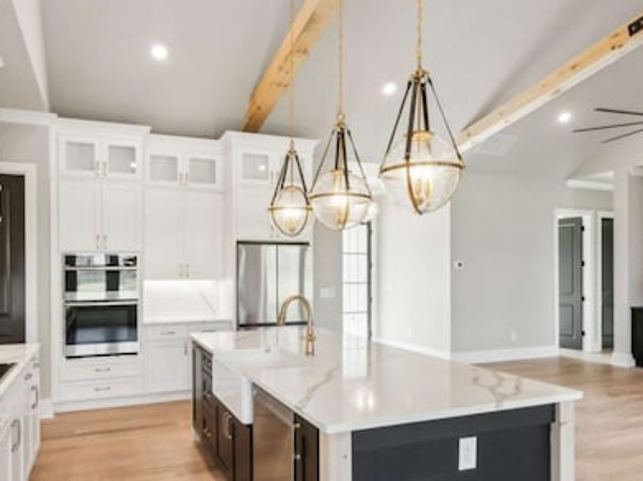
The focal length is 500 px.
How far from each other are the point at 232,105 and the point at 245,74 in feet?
1.55

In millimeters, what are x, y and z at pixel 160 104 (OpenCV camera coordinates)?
(-1845, -1542, 5823)

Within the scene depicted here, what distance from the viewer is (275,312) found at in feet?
19.1

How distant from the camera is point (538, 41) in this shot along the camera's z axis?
618cm

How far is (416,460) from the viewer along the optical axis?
187cm

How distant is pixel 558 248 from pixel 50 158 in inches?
313

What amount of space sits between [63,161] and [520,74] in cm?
561

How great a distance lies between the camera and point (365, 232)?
9709mm

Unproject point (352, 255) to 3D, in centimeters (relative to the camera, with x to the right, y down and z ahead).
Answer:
(61, 31, 969)

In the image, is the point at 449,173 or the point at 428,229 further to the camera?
the point at 428,229

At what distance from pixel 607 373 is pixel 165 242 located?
244 inches

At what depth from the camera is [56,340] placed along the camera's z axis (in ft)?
16.6

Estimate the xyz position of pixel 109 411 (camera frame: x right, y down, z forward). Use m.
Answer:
(-2.27, 1.84, 5.16)

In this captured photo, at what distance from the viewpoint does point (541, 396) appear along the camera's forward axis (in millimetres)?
2057

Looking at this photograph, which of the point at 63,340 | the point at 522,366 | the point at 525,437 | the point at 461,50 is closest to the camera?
the point at 525,437

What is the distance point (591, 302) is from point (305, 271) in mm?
5651

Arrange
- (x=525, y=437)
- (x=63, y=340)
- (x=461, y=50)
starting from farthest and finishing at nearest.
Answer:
(x=461, y=50) → (x=63, y=340) → (x=525, y=437)

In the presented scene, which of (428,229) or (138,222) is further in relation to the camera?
(428,229)

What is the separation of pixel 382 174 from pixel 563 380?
210 inches

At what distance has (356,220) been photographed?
337cm

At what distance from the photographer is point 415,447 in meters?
1.87

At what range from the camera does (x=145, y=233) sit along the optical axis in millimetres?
5653

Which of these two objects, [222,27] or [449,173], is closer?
[449,173]
